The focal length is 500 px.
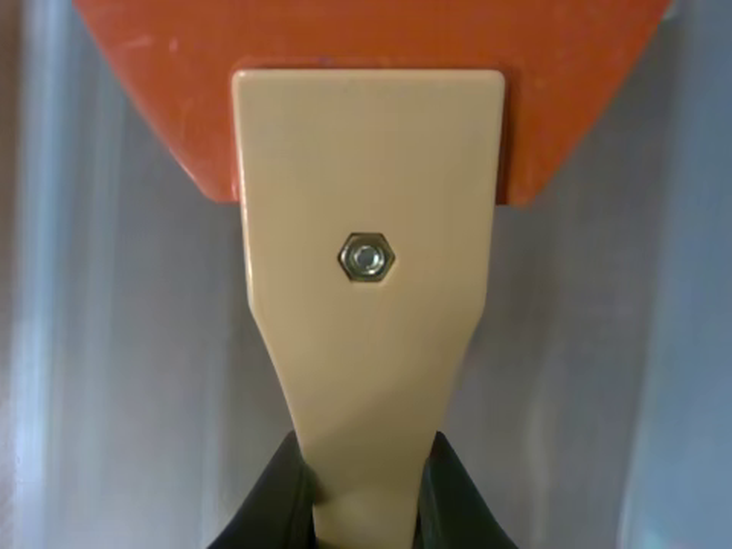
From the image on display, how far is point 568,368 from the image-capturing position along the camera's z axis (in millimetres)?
196

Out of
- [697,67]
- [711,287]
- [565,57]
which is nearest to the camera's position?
[565,57]

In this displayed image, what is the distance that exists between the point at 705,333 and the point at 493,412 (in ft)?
0.29

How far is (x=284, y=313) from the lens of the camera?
0.227ft

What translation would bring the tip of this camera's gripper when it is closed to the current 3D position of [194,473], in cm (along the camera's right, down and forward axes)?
(-6.4, 4.1, 9.1)

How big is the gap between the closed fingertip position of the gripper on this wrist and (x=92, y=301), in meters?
0.13

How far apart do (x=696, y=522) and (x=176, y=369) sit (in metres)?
0.22

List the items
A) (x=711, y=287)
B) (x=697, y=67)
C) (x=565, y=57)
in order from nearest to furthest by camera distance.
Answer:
1. (x=565, y=57)
2. (x=697, y=67)
3. (x=711, y=287)

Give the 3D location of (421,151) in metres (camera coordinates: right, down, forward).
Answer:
(0.007, -0.015, 0.062)

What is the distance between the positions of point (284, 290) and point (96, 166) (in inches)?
5.67

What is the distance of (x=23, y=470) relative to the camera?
0.591 ft

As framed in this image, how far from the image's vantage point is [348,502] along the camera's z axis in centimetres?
8.3

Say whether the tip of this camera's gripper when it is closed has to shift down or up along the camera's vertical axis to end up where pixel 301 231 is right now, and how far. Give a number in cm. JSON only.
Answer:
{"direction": "up", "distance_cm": 4.0}

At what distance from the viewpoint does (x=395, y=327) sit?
2.76 inches

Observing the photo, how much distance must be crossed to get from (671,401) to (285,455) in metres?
0.18

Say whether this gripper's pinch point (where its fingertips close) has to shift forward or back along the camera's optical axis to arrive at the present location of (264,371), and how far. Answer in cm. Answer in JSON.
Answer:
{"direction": "forward", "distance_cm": 9.1}

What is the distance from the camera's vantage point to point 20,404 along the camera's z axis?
0.18m

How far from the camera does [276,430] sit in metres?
0.19

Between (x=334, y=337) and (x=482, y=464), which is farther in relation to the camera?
(x=482, y=464)

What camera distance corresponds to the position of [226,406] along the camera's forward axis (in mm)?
185

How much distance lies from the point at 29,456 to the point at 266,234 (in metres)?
0.17

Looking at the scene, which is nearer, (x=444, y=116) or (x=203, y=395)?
(x=444, y=116)

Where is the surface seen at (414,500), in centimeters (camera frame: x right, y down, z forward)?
(0.8, 3.8, 8.3)

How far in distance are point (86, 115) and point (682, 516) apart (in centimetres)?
28.0

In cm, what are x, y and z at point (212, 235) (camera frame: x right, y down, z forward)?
(-5.6, -1.4, 18.1)

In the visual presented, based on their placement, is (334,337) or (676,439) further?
(676,439)

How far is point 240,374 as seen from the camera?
0.18 meters
